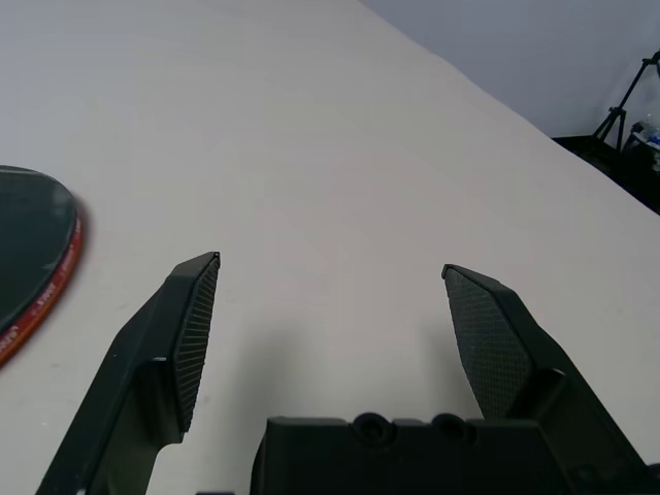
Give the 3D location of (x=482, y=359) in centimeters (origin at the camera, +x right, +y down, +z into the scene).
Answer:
(4.2, 3.0, 10.8)

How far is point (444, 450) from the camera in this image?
6.1 centimetres

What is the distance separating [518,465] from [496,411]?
0.135ft

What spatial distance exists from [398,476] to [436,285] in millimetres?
194

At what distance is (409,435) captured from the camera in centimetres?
6.3

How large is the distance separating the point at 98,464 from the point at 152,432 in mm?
25

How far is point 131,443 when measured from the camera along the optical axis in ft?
0.24

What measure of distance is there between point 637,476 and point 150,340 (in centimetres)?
9.2

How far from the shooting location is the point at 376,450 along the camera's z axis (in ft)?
0.20

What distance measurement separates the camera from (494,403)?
100 mm

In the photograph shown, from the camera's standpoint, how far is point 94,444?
2.45 inches

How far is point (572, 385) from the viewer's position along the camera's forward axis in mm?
81

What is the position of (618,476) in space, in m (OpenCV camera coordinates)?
(0.051, 0.040, 0.070)

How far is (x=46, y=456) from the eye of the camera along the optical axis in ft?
0.53

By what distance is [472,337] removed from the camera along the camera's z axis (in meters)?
0.11

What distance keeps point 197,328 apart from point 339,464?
0.178 ft

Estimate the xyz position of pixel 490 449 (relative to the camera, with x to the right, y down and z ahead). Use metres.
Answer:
(0.026, 0.031, 0.063)
